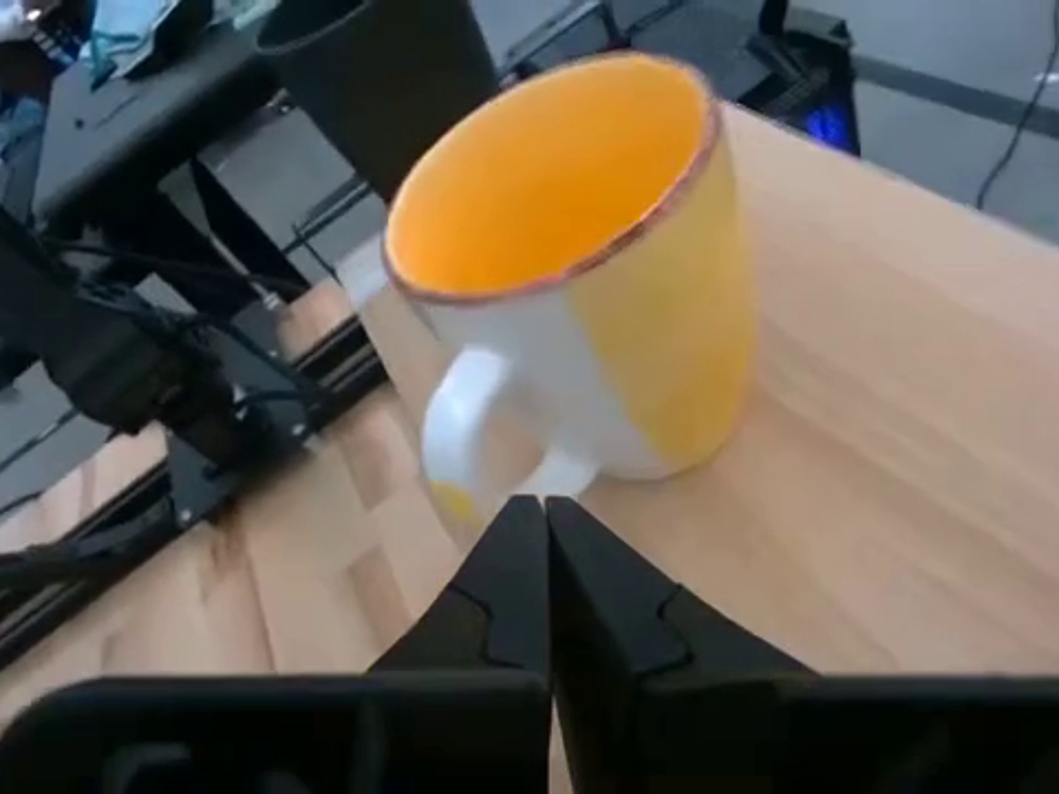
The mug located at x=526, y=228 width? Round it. ~0.08 m
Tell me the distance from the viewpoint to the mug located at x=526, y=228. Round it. ~0.21 m
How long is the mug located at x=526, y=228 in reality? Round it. ~0.11 m
